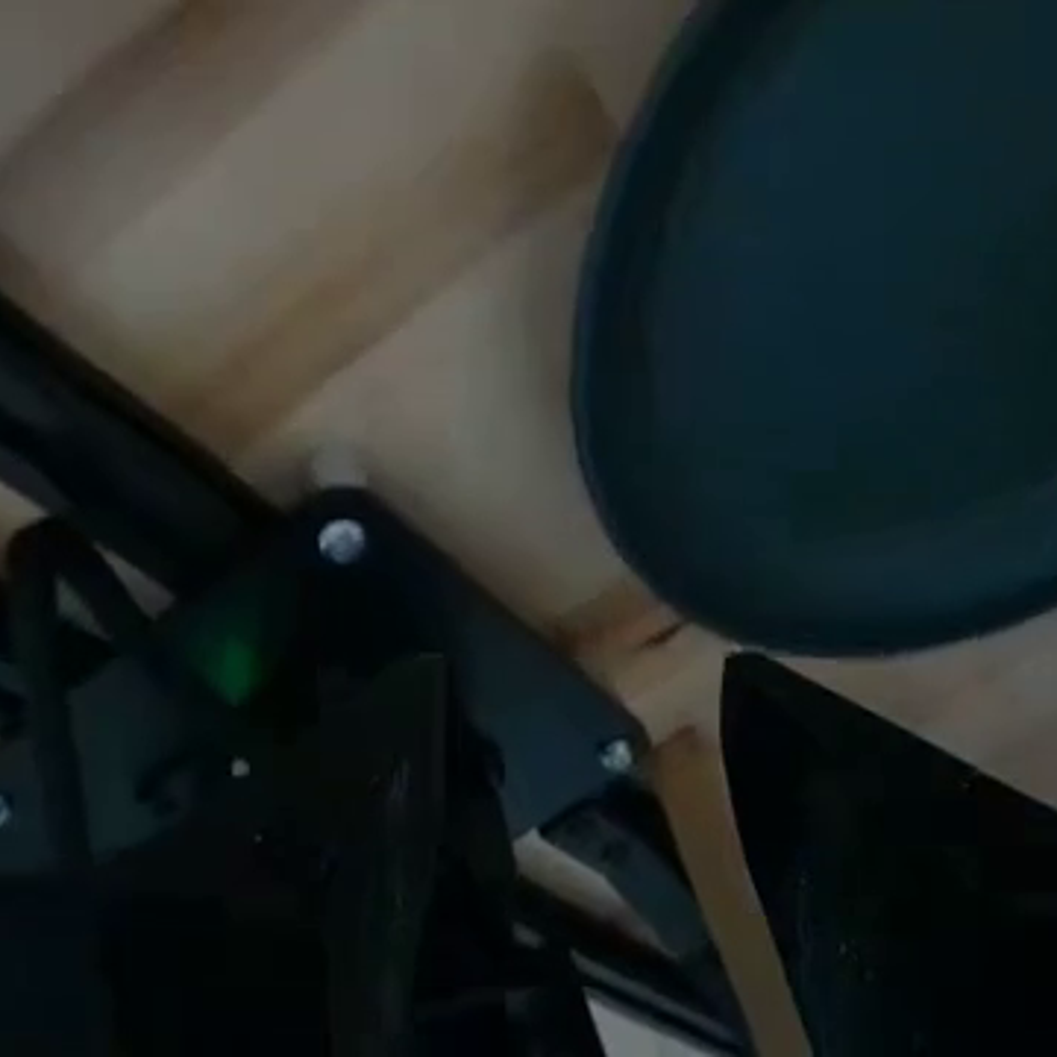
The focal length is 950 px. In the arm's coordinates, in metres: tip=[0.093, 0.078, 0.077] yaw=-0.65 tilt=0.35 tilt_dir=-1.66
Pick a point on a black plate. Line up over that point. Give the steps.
Black plate: at (1020, 251)
Spot straight below the gripper: (468, 335)
Error right in the picture ≈ 0.118 m
Error up in the picture ≈ 0.008 m
Picture right, in the arm's axes = (cos(yaw), sin(yaw)) = (cos(-0.65), sin(-0.65)) = (0.796, -0.605)
Picture up, in the arm's axes = (-sin(yaw), cos(yaw)) = (0.605, 0.796)
Move = error right × picture right + error up × picture up = 0.118 × (0.796, -0.605) + 0.008 × (0.605, 0.796) = (0.099, -0.065) m
Goal = tip + move = (0.093, 0.078) + (0.099, -0.065) = (0.192, 0.013) m
Length of the move = √(0.099² + (-0.065)²) = 0.118 m
Lined up to begin with (within 0.02 m)? 0.118 ≥ 0.02, so no
